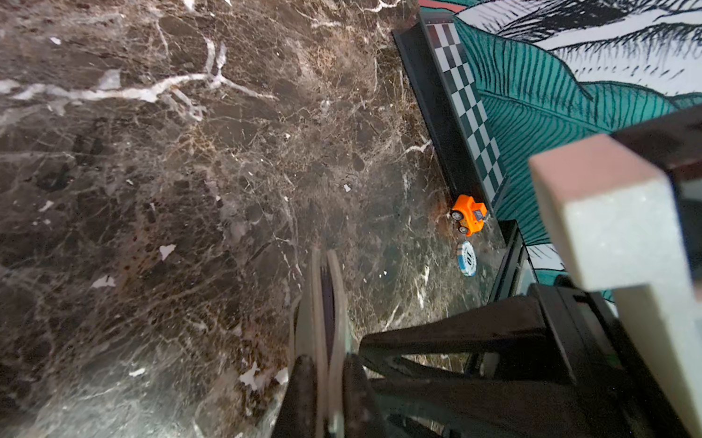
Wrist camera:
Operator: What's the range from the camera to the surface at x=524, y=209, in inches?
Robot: around 23.5 inches
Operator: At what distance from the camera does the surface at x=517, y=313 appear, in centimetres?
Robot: around 14.3 centimetres
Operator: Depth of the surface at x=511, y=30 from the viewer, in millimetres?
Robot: around 489 millimetres
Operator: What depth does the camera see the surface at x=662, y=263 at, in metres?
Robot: around 0.078 metres
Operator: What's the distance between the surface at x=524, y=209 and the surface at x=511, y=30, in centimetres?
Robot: around 28.5 centimetres
